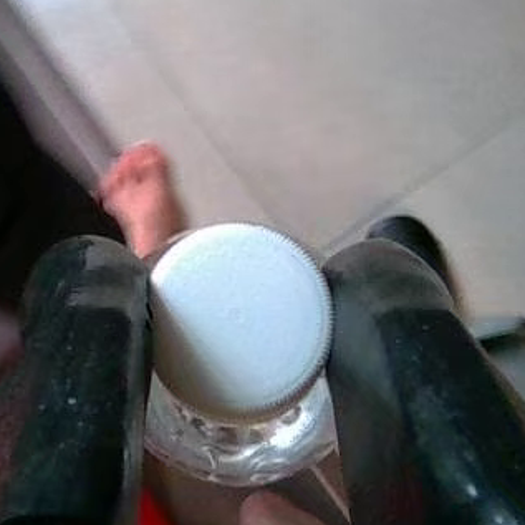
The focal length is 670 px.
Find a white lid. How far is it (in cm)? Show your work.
Position in the image: (240, 300)
Endpoints: (238, 223), (245, 419)
Apparent size = sqrt((245 - 238)^2 + (419 - 223)^2) = 196 px
Real size ≈ 2.8 cm
Depth = focal length * real size / apparent size = 670 * 2.8 / 196 = 9.6 cm
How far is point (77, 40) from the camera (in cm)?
70.9
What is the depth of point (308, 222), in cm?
65.5
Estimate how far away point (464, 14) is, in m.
0.628
